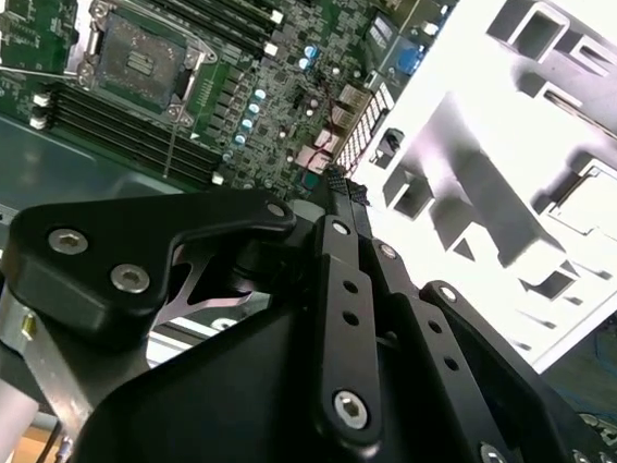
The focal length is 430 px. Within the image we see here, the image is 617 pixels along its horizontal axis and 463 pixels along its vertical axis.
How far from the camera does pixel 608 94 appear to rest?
342 mm

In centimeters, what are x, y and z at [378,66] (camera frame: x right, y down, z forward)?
(3.7, -8.7, 22.7)

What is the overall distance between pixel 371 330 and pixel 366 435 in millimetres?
25

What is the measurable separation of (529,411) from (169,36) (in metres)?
0.33

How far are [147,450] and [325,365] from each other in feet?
0.09

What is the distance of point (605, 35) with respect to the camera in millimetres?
319

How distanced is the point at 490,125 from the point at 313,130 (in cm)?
14.8

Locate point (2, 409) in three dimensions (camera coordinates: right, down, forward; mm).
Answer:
(-286, 166, 398)

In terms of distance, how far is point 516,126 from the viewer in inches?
14.12

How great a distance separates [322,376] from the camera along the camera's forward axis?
0.07 metres

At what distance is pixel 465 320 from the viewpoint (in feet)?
0.36

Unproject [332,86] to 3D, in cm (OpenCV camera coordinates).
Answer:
(1.8, -11.1, 32.9)

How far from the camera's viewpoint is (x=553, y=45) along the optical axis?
11.43 inches

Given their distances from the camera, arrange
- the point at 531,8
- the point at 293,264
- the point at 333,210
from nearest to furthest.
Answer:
the point at 293,264 → the point at 333,210 → the point at 531,8

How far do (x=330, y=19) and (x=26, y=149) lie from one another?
9.99 inches

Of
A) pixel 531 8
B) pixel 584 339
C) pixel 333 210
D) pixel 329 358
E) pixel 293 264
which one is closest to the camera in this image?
pixel 329 358

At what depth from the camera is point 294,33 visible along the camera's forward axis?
31.1 cm

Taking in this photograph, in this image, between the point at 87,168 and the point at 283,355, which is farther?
the point at 87,168

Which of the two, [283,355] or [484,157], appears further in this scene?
[484,157]

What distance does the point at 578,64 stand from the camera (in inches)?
12.85

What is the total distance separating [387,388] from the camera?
0.08 metres

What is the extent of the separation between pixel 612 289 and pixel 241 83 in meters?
0.43

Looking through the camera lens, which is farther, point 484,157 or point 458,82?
point 484,157
